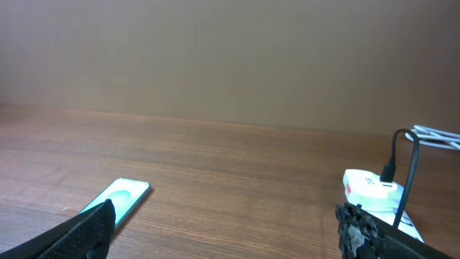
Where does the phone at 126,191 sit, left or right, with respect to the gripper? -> For the phone at 126,191, it's left.
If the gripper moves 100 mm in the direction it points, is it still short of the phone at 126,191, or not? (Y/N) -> Y.
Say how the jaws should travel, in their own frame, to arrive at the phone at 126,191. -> Shift 166 mm left, 178 mm down and 229 mm forward.
